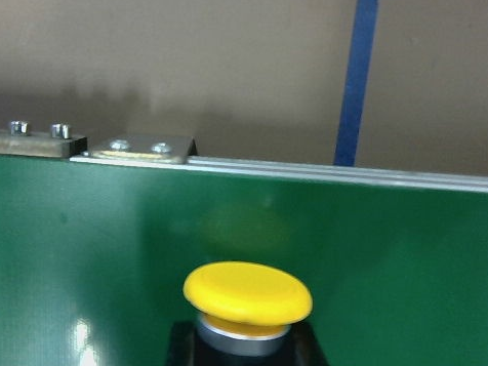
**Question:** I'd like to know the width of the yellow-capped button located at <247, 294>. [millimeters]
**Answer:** 38mm.

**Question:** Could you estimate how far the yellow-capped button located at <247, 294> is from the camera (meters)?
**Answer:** 0.14m.

